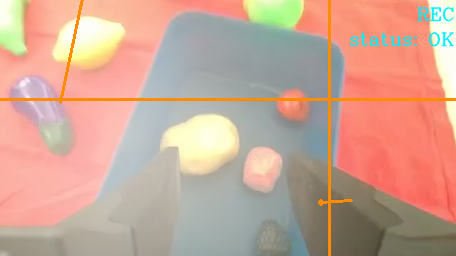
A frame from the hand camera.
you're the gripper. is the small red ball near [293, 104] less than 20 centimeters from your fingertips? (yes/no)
Yes.
